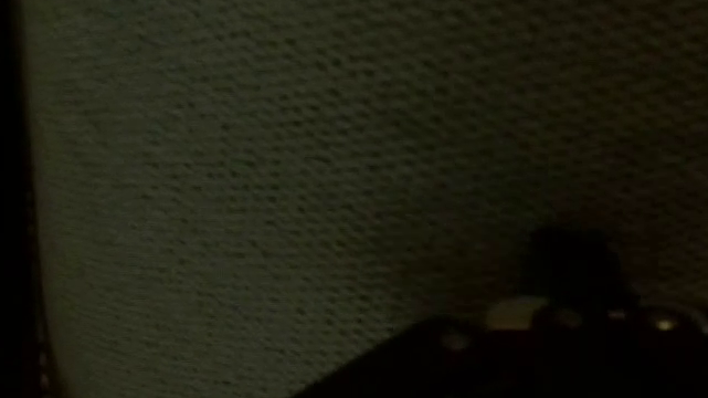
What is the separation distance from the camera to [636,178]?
6.13 inches

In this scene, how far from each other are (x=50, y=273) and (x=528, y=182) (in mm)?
179

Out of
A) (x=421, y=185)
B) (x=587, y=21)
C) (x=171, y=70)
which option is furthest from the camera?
(x=171, y=70)

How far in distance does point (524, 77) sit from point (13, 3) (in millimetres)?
226

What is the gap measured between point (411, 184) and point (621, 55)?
0.048 meters

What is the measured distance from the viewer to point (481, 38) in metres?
0.148

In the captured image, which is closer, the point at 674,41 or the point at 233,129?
the point at 674,41

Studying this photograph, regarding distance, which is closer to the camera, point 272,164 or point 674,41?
point 674,41

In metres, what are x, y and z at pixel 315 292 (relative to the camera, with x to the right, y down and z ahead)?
(-0.008, 0.021, 0.183)

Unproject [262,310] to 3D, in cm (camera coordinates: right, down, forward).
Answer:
(-2.1, 2.6, 19.3)

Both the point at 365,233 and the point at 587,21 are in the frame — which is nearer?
the point at 587,21

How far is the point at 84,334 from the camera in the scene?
25.1cm

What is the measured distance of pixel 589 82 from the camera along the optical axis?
0.485ft

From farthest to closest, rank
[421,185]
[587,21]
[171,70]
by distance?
[171,70], [421,185], [587,21]

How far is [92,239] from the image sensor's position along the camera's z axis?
0.231 meters

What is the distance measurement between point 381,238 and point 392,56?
39 millimetres

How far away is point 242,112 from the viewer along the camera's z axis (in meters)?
0.176

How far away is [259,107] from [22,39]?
0.146m

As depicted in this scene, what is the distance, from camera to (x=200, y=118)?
0.606 feet

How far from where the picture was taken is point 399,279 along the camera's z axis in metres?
0.173

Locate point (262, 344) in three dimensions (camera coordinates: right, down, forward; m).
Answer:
(-0.022, 0.035, 0.197)

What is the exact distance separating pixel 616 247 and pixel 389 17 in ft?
0.214

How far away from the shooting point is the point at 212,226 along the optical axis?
19.3 centimetres
